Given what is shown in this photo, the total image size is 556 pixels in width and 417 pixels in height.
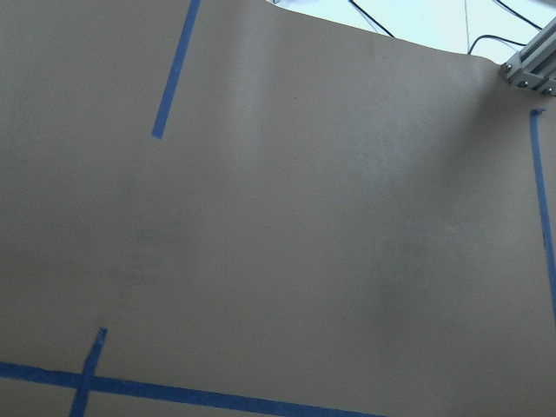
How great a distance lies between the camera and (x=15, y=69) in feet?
1.180

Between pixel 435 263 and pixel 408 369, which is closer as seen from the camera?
pixel 408 369

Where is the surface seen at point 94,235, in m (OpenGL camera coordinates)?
(-0.147, -0.020, -0.322)

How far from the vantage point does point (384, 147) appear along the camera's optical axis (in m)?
0.406

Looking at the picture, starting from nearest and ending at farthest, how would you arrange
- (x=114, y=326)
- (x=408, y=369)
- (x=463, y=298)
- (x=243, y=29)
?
(x=114, y=326), (x=408, y=369), (x=463, y=298), (x=243, y=29)

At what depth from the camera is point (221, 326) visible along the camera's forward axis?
1.036ft

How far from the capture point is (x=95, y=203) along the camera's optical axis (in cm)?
33.1

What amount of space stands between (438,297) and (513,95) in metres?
0.269

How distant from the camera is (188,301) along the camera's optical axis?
0.318 m

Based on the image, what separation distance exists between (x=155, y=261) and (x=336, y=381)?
6.77 inches

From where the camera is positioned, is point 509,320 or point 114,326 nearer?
point 114,326

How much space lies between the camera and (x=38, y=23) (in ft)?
1.249

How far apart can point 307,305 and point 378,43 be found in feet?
1.005

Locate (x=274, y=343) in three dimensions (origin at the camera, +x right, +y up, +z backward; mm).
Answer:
(-3, -105, -319)

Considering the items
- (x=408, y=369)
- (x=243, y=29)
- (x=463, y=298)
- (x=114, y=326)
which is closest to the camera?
(x=114, y=326)

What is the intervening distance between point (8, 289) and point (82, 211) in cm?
7.7

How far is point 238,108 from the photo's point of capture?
390 mm

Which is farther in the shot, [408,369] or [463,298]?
[463,298]

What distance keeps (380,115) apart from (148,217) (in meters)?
0.251

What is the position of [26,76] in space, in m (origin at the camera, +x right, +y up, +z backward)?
(-0.225, 0.121, -0.360)

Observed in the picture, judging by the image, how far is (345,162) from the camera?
391mm

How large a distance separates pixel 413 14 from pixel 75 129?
54.6 cm

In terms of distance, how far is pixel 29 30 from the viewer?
0.376m
